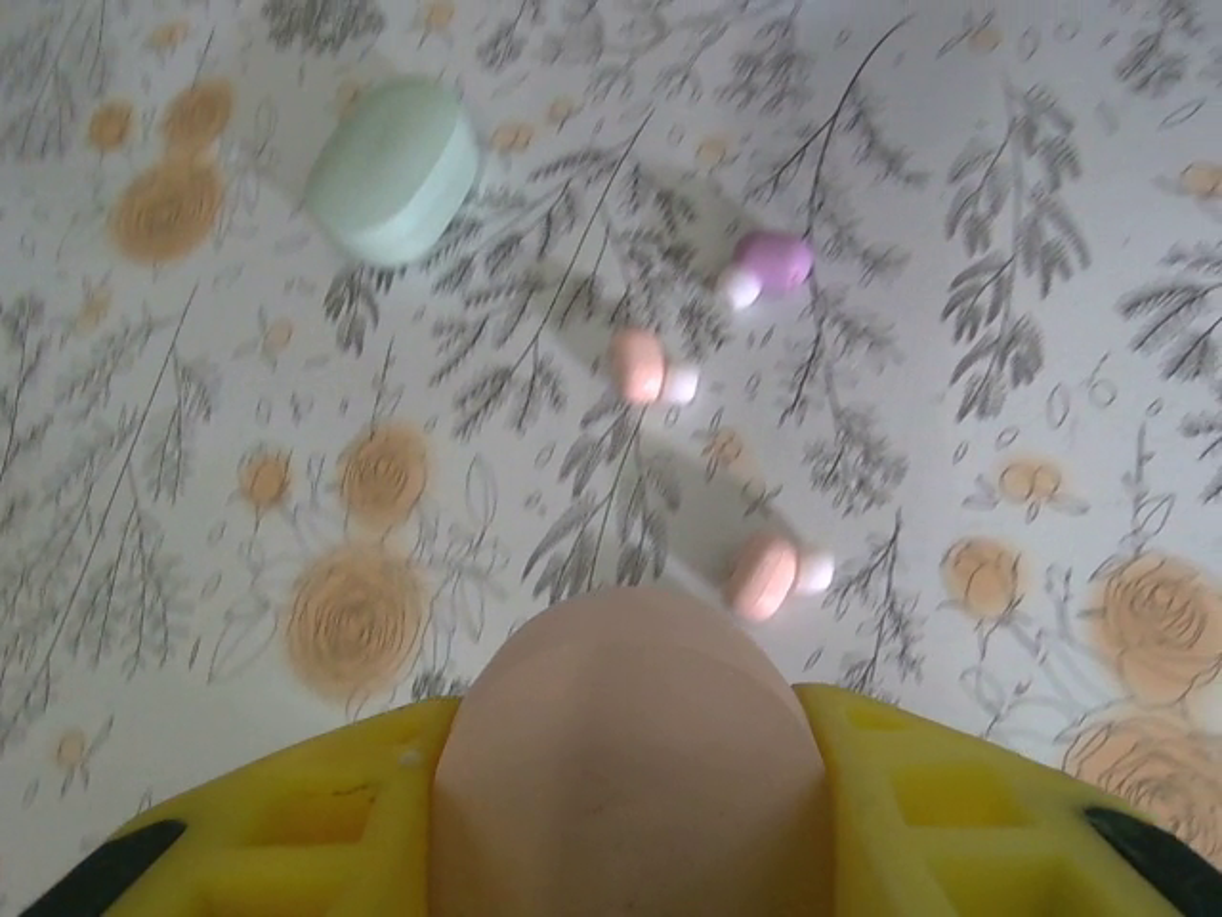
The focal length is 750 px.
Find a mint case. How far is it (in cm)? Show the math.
Location: (396, 169)
Opposite edges: (342, 251), (449, 90)
Size in the image = √((449 − 342)² + (251 − 90)²) = 193 px
Real size ≈ 5.9 cm
Distance = focal length × real size ÷ size in the image = 750 × 5.9 ÷ 193 = 22.9 cm
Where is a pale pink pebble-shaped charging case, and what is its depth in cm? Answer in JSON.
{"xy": [631, 765], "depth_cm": 6.7}
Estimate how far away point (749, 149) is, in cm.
22.7
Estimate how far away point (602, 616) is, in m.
0.081
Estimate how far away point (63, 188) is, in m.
0.280
